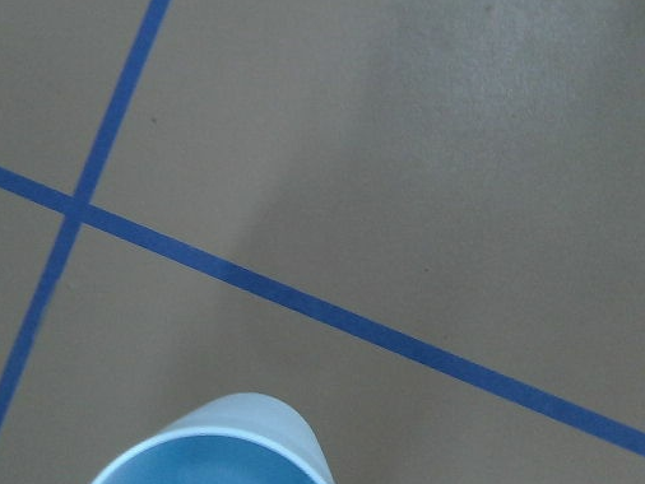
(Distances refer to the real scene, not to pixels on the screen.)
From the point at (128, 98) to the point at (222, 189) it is 7cm.
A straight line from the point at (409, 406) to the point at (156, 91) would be 20cm long.
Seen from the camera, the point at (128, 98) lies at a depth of 30cm.
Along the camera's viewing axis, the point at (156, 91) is 30cm out.
